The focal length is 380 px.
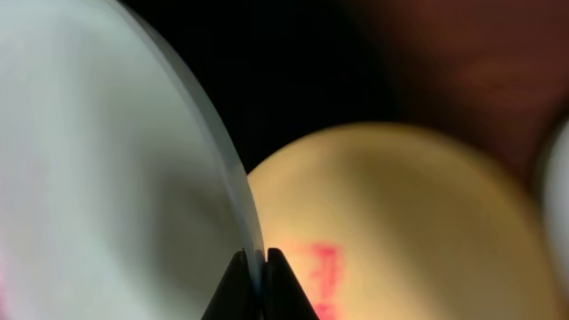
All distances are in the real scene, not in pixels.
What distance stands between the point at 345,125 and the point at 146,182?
0.13m

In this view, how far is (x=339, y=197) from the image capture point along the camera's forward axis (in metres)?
0.20

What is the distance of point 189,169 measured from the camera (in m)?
0.11

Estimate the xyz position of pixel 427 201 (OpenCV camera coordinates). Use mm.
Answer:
(76, 22, 212)

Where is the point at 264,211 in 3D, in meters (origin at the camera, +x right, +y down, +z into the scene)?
(-0.011, 0.027, 0.199)

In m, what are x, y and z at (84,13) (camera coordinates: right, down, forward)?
(-0.057, -0.042, 0.101)

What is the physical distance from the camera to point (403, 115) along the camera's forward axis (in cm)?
22.5

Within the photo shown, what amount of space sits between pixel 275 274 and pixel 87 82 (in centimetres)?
7.8

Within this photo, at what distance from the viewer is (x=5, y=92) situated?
11.4 centimetres

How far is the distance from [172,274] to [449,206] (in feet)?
0.52

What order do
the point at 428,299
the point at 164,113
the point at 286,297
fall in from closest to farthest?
the point at 286,297
the point at 164,113
the point at 428,299

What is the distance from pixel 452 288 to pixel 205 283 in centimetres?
15.6

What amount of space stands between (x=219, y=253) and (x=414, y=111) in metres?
0.16

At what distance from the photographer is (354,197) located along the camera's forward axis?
206mm

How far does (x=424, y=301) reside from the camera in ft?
0.70

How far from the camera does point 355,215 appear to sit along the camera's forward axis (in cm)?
20.7

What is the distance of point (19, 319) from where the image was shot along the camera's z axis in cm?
13.0

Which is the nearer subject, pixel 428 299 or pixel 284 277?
pixel 284 277

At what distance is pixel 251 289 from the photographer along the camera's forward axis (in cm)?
7.6

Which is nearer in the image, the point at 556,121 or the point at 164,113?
the point at 164,113

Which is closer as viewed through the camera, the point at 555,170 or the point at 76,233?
the point at 76,233

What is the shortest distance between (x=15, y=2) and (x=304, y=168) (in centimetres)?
14.3

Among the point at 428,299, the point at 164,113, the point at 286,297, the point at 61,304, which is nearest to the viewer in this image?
the point at 286,297
